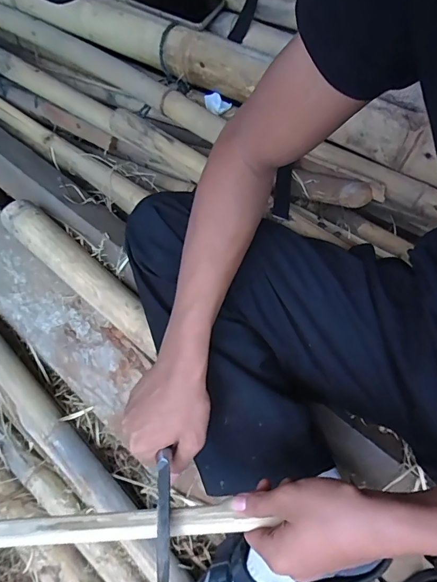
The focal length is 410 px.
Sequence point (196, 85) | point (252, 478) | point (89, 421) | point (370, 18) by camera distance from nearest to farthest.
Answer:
point (370, 18)
point (252, 478)
point (89, 421)
point (196, 85)

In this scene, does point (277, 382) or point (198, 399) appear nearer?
point (198, 399)

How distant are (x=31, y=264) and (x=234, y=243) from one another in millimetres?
377

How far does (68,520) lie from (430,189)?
0.61 m

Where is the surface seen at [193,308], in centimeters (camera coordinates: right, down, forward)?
(-2.3, 1.7, 40.2)

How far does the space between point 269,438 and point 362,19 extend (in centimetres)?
37.0

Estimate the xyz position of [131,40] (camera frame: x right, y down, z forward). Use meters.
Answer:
(-0.142, -0.420, 0.687)

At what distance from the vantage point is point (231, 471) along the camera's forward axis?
463 mm

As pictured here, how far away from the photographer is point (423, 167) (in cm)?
57.0

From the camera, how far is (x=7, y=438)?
0.61 m

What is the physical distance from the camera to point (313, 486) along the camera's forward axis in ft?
1.01

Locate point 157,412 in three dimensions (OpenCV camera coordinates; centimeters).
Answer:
(-5.6, 11.4, 39.4)

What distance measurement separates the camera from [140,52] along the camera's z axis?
2.280 ft

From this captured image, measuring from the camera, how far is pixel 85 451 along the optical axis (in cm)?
57.3

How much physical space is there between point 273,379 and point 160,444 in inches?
5.21

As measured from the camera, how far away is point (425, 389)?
1.172 feet

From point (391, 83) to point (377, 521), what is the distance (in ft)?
0.98

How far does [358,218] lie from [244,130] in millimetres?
388

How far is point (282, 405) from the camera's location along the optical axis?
424 mm

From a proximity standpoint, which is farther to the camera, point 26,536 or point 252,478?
point 252,478

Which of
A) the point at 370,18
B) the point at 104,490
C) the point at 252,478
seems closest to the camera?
the point at 370,18

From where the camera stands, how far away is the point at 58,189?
0.65 metres

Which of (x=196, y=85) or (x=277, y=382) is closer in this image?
(x=277, y=382)
